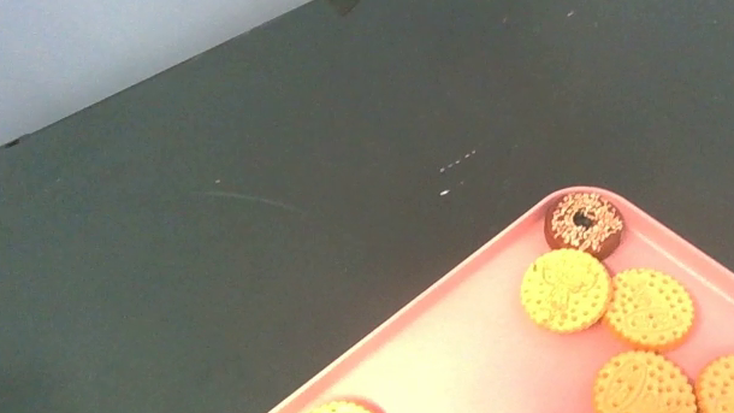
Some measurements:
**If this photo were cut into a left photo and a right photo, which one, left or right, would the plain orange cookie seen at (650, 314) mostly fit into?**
right

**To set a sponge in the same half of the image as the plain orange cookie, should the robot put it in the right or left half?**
right

